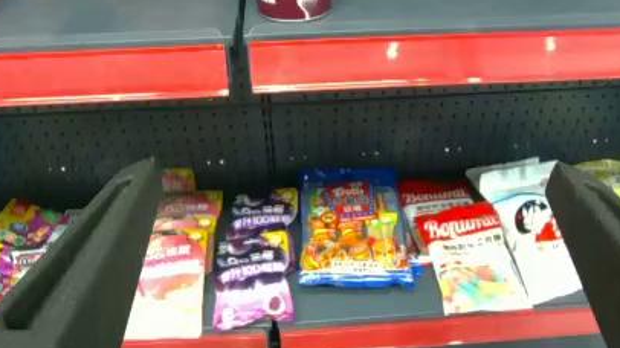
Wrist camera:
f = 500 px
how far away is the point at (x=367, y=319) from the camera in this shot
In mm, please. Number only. 671
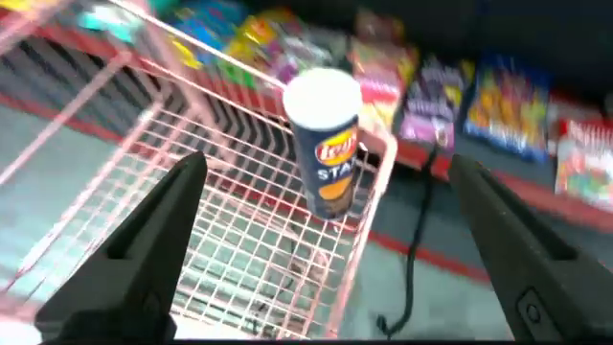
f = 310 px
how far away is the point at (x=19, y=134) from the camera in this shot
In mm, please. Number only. 1167
